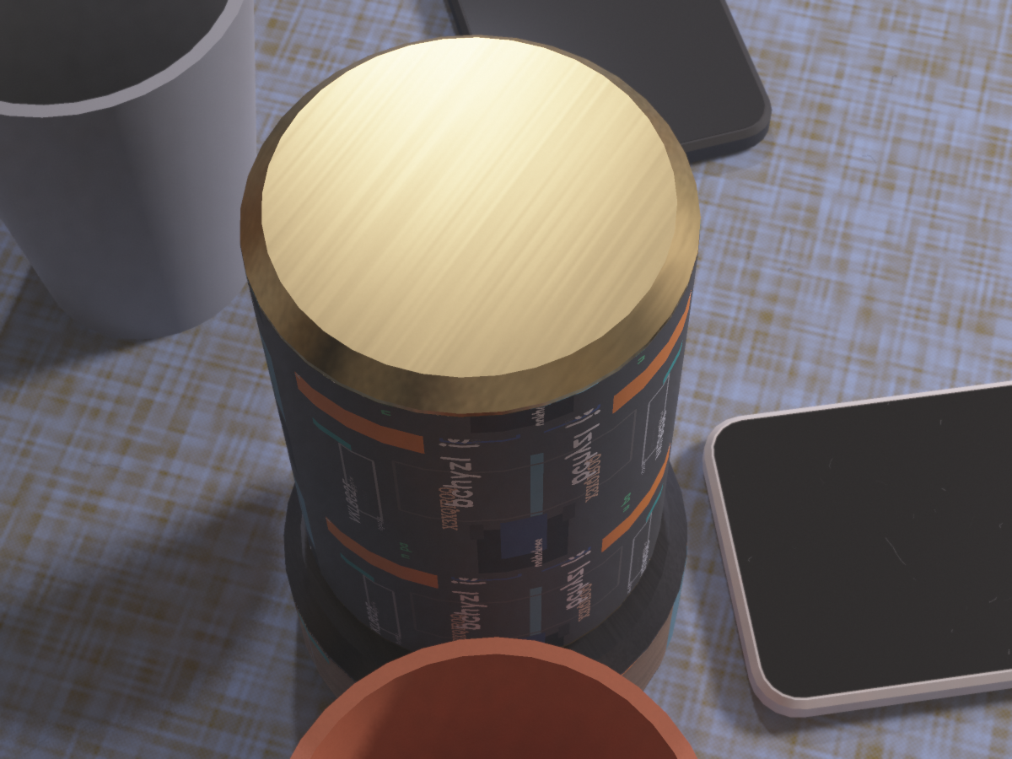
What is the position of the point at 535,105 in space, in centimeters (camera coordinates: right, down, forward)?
(0.5, -4.5, 30.7)

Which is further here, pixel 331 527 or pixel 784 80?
pixel 784 80

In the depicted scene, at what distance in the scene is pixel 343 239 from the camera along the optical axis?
294 millimetres

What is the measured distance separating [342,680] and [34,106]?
0.130m

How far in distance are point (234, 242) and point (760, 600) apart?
147 millimetres

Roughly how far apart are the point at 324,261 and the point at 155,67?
0.178 m

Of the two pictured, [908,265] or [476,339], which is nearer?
[476,339]

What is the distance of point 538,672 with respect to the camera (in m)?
0.317

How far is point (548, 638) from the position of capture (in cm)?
36.5

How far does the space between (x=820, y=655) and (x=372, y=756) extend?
0.120 metres

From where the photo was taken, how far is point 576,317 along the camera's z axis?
0.286m

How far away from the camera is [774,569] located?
16.29 inches

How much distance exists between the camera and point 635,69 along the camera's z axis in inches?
19.11

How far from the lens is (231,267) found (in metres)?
0.448

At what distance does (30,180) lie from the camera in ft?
1.268

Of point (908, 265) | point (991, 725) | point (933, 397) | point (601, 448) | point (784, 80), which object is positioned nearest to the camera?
point (601, 448)

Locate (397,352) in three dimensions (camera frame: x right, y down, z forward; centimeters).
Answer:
(-1.6, -0.4, 28.3)

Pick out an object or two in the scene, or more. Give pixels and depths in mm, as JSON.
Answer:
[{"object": "can", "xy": [475, 332], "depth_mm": 285}]
